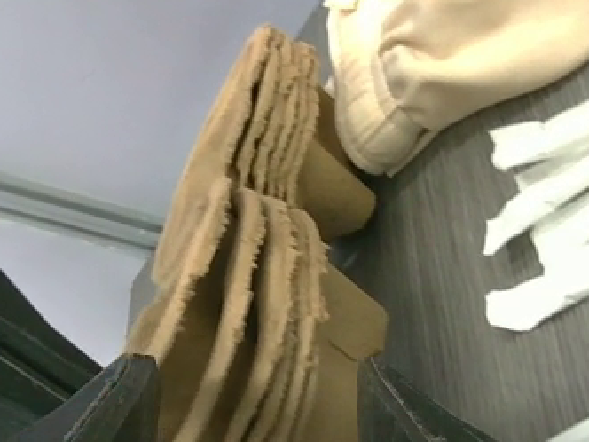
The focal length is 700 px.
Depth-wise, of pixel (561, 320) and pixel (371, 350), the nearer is pixel (561, 320).
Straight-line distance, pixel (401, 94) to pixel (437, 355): 91mm.
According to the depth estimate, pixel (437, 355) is 233mm from the camera.
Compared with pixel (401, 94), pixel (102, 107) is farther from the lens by 319mm.
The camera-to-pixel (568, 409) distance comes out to 179mm.
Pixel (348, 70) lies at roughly 286mm from the camera.
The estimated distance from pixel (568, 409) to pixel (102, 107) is 474mm.
